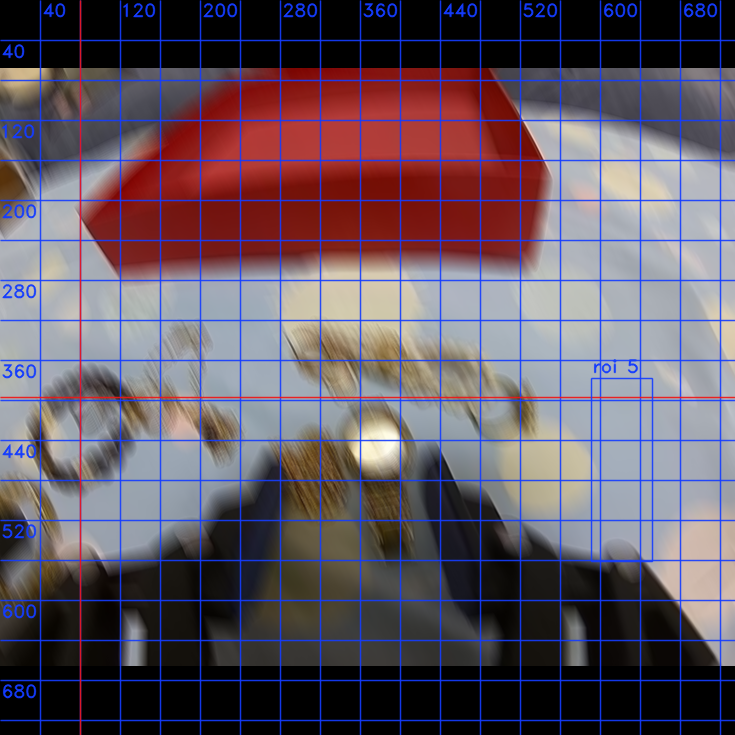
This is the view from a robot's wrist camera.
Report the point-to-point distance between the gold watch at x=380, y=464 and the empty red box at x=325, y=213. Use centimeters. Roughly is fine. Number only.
11
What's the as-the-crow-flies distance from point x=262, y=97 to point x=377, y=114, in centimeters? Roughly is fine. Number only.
12
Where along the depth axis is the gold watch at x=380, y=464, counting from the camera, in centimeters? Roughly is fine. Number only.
12
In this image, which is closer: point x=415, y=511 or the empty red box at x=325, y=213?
point x=415, y=511
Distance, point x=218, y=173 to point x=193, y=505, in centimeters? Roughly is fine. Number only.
25
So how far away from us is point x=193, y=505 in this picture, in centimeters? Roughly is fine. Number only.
13
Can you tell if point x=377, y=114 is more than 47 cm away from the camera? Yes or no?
No
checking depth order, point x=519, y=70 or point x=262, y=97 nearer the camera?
point x=262, y=97
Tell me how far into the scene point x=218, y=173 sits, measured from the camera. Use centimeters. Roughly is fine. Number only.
27
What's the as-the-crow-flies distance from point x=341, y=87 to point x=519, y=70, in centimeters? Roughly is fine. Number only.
49
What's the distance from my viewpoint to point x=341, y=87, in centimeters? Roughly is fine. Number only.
30
